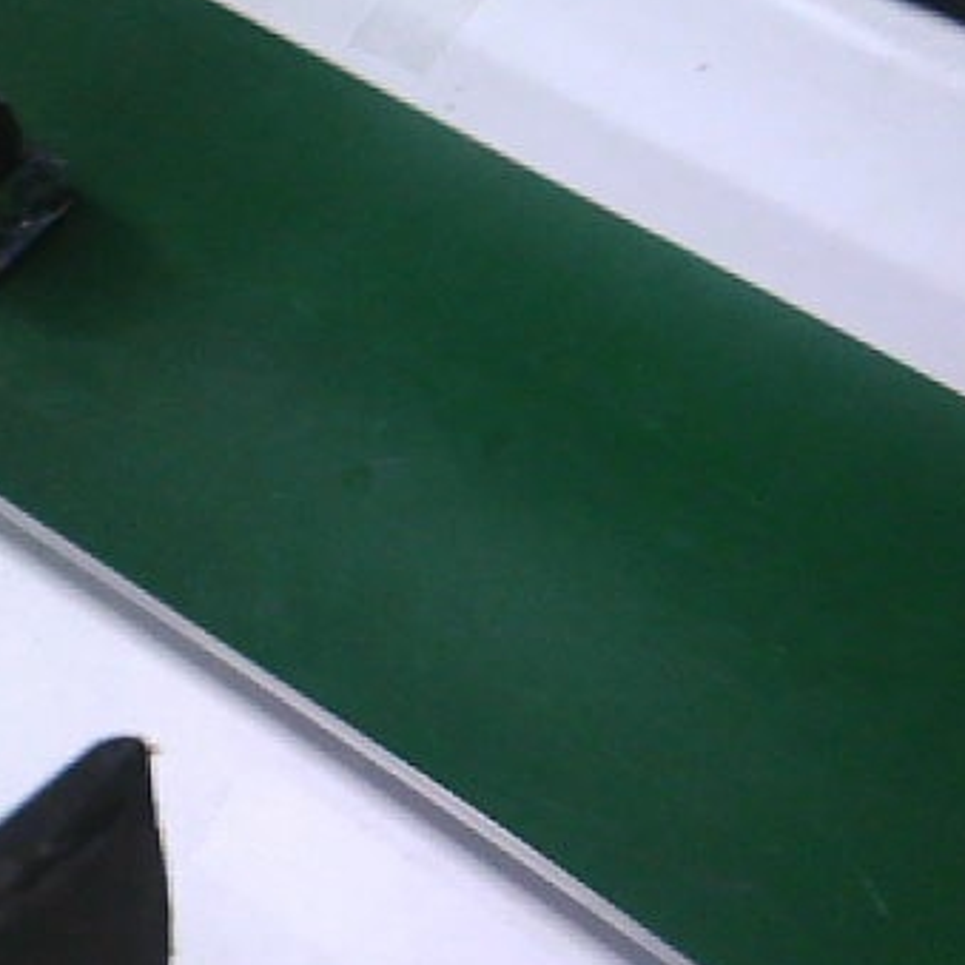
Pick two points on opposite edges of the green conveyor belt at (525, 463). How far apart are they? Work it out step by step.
Real size ≈ 14.3 cm
Edges: (381, 737), (647, 233)
Size in the image = √((647 - 381)² + (737 - 233)²) = 570 px
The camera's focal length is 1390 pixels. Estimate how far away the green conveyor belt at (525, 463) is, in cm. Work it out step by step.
Depth = focal length · real size / size in the image = 1390 · 14.3 / 570 = 34.9 cm
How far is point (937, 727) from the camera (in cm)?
30.4
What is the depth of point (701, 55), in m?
0.471
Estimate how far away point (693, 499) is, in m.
0.327
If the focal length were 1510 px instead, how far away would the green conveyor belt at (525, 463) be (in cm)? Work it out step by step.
Depth = focal length · real size / size in the image = 1510 · 14.3 / 570 = 37.9 cm
